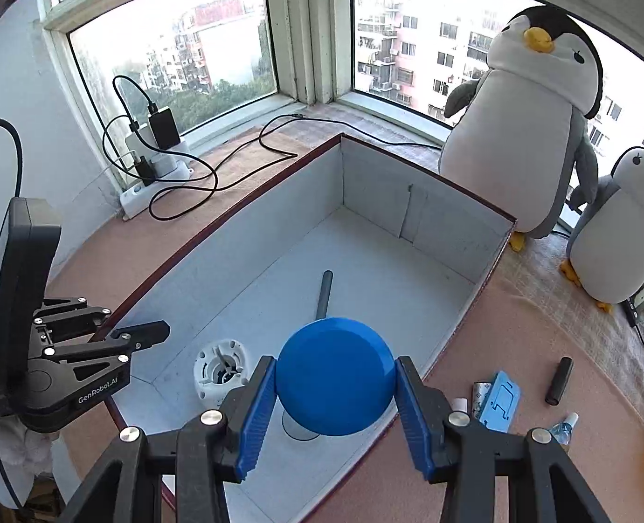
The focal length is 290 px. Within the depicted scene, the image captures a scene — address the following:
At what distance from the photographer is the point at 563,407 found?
18.6 centimetres

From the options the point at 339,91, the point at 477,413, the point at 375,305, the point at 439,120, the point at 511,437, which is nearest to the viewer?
the point at 511,437

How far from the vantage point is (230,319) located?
0.271 meters

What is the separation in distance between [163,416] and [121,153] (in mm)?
422

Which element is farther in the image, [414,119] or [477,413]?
[414,119]

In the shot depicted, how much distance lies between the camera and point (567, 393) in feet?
0.632

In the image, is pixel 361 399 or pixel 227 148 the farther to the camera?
pixel 227 148

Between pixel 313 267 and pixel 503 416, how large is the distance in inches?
9.39

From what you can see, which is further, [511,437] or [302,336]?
[302,336]

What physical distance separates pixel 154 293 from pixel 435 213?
257 mm

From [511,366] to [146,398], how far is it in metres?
0.353

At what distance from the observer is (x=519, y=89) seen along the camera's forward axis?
0.676ft

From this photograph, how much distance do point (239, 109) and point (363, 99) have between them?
25.3cm

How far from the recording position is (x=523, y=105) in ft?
0.693

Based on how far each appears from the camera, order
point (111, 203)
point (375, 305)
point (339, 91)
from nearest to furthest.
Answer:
point (375, 305) < point (111, 203) < point (339, 91)

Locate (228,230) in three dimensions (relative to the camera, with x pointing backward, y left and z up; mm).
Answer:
(-227, 77, 26)

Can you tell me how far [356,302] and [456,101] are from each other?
0.294 m

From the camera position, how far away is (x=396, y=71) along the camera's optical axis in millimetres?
446

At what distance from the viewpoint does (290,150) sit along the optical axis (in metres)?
0.443

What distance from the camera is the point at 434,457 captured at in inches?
2.33

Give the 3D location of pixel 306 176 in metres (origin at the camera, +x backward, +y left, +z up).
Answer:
(-0.268, 0.015, 0.082)

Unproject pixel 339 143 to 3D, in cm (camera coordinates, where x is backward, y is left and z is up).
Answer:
(-27.8, -1.7, 12.1)

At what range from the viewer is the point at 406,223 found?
0.980ft
